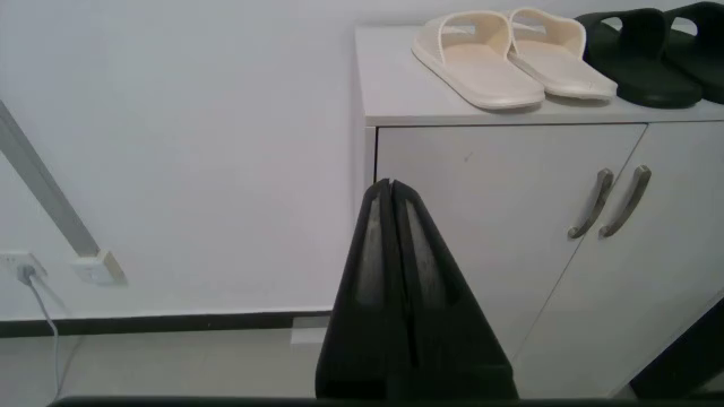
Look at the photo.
Depth estimate for the spot at [274, 261], please. (Unit: millimeters) No need to be exact.
685 mm

If I'm looking through this camera, how far away is the spot at [713, 361], in millimeters? No need to be exact.
582 mm

Is the spot at [622, 347] or the spot at [395, 139] the nearer one?
the spot at [395, 139]

Which of the two, the spot at [550, 343] or the spot at [574, 43], is further from the camera?
the spot at [550, 343]

Checking: how far is the spot at [103, 358] from my camera right now, in millimeters? No need to be exact.
754 mm

Any idea how far the spot at [395, 139] is from the spot at [622, 347], in millimeters? No need to be exact.
494 mm

